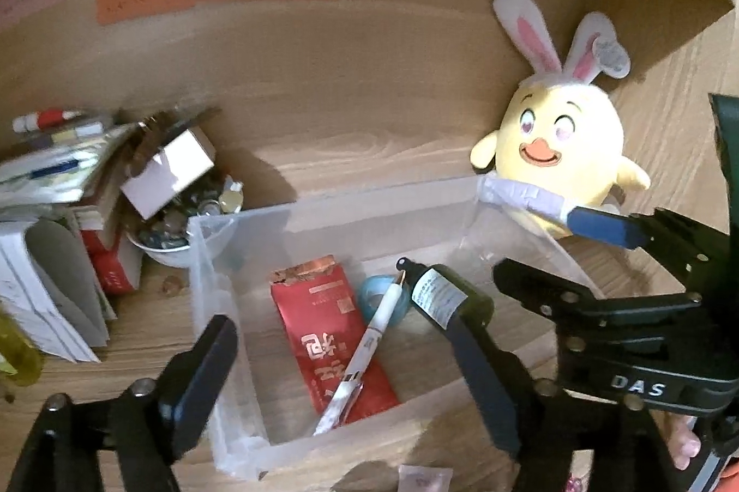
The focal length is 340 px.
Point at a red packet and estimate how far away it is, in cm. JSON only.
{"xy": [313, 296], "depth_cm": 23.2}
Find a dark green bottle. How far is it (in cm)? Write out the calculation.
Position in the image: (440, 293)
Edges: (424, 317), (456, 273)
Size in the image = √((456 - 424)² + (317 - 273)²) = 54 px
Real size ≈ 3.8 cm
Depth = focal length · real size / size in the image = 340 · 3.8 / 54 = 23.9 cm
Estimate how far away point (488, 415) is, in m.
0.074
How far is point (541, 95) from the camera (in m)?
0.276
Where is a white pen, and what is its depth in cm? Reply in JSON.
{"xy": [349, 387], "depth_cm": 19.2}
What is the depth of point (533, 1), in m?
0.246
